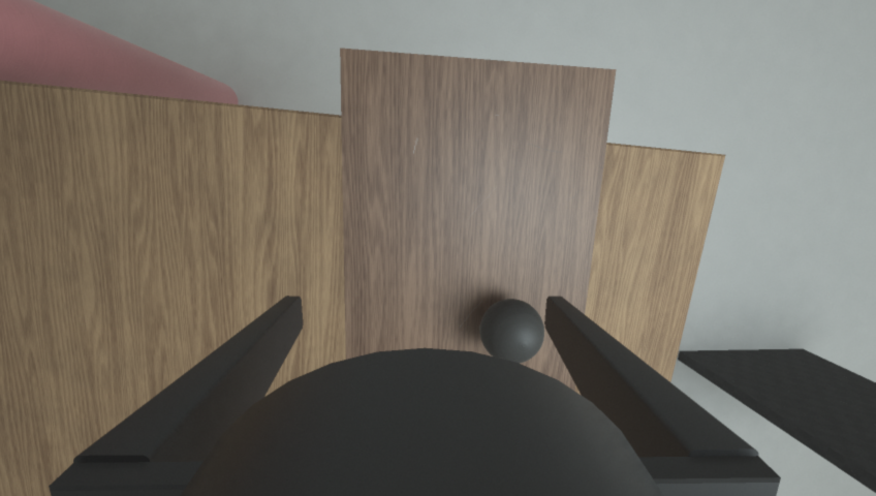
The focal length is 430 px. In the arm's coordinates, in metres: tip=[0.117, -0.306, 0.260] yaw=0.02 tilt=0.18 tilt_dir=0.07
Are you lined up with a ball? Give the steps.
Ball: pixel (511, 331)
Spot straight below the gripper: (383, 219)
Offset right in the picture: about 0.097 m
Offset up in the picture: about -0.084 m
Picture right, in the arm's axes = (cos(yaw), sin(yaw)) = (cos(0.02), sin(0.02)) = (1.000, 0.020)
Picture up, in the arm's axes = (-sin(yaw), cos(yaw)) = (-0.020, 1.000)
Move = offset right * picture right + offset up * picture up = 0.097 * (1.000, 0.020) + (-0.084) * (-0.020, 1.000) = (0.099, -0.082) m
New position = tip + move = (0.117, -0.306) + (0.099, -0.082) = (0.216, -0.388) m
Distance to move = sqrt(0.099^2 + (-0.082)^2) = 0.129 m
Lined up (within 0.02 m)? 0.129 >= 0.02, so no
